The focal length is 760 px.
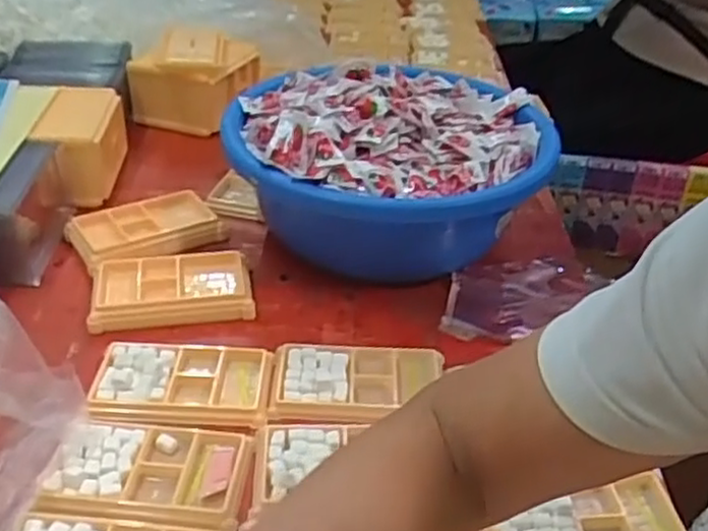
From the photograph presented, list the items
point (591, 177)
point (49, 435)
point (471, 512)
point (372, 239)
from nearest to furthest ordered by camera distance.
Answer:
point (471, 512) → point (49, 435) → point (372, 239) → point (591, 177)

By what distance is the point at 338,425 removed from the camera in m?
0.555

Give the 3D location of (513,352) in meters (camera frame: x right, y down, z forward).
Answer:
(0.078, 0.043, 0.369)

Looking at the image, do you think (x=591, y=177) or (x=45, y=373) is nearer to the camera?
(x=45, y=373)

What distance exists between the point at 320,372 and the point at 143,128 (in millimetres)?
511

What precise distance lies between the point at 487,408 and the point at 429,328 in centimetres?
31.7

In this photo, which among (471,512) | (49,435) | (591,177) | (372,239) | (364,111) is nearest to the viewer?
(471,512)

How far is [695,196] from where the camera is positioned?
1225mm

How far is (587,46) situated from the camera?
1.348m

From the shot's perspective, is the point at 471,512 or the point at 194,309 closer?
the point at 471,512

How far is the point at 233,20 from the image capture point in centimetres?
99.8

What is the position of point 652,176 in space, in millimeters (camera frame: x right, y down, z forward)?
(486, -145, 1229)

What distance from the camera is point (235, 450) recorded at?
53.3cm

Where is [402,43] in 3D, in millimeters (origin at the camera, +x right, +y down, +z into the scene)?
(82, -377, 1282)

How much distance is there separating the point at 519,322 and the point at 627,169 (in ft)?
2.160

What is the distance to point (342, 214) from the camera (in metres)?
0.618

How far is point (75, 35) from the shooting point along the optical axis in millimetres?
1005

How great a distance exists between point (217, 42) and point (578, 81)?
2.142ft

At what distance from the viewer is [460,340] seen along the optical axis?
65.9 cm

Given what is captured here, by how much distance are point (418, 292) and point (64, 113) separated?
1.588 ft

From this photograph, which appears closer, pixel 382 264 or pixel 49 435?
pixel 49 435

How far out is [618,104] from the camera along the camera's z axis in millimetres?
1357

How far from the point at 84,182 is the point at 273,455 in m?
0.417
